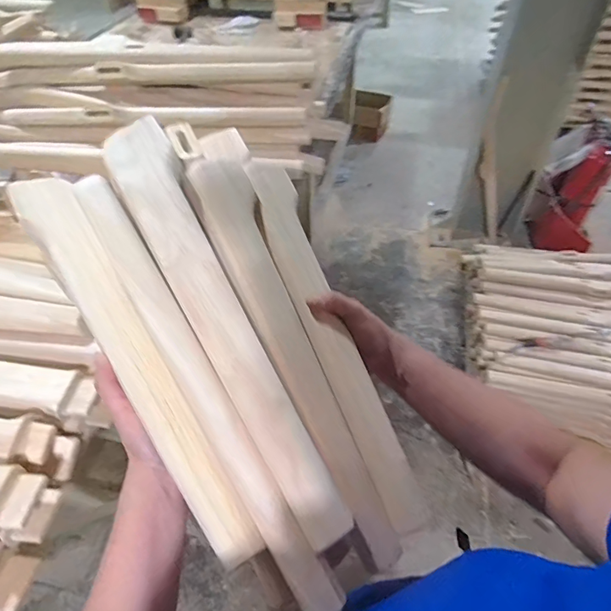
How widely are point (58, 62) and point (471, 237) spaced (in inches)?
76.70

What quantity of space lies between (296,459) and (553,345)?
132.7 cm

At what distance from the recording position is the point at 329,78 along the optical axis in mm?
1799

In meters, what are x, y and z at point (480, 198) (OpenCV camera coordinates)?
(0.866, -0.529, 2.154)

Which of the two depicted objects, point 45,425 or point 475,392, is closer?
point 475,392

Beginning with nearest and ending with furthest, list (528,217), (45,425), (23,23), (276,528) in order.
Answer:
(276,528) → (45,425) → (23,23) → (528,217)

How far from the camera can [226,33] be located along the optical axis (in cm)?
212.1

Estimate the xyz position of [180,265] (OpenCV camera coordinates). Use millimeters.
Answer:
(-110, -35, 382)

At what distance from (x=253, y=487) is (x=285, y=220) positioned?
0.925ft

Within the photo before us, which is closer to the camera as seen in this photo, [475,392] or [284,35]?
[475,392]

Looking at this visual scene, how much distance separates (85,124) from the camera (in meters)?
0.846

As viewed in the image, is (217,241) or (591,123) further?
(591,123)

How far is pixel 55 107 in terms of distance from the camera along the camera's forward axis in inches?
34.06

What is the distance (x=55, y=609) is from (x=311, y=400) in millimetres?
500

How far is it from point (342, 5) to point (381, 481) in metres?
2.558

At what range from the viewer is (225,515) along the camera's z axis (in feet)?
1.093

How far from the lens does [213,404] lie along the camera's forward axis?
0.351 meters

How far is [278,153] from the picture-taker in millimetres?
856

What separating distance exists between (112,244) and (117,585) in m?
0.269

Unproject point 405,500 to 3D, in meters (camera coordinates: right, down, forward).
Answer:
(0.087, 0.170, 0.380)

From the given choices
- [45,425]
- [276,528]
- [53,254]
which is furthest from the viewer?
[45,425]

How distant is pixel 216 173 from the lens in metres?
0.461

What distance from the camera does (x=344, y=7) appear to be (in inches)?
90.97
